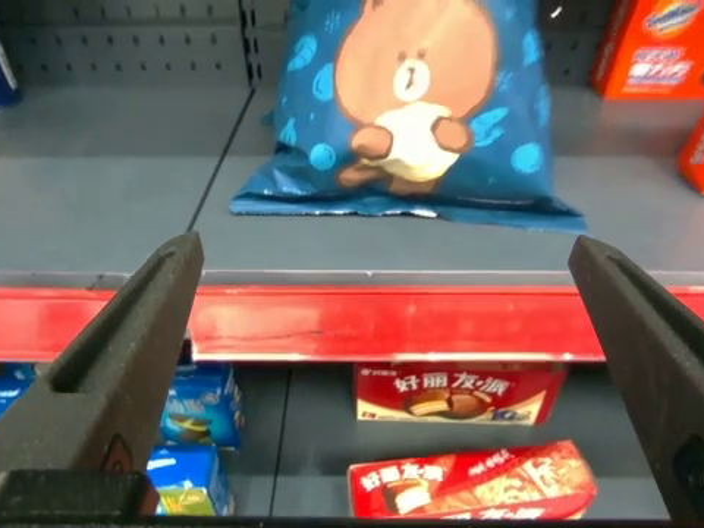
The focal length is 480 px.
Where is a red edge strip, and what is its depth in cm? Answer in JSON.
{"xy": [258, 323], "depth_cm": 26.4}
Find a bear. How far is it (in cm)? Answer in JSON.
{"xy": [418, 52], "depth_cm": 27.5}
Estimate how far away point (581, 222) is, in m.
0.29
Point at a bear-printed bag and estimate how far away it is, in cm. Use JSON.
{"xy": [411, 112], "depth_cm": 27.4}
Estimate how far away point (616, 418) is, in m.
0.67
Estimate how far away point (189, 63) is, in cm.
50.0
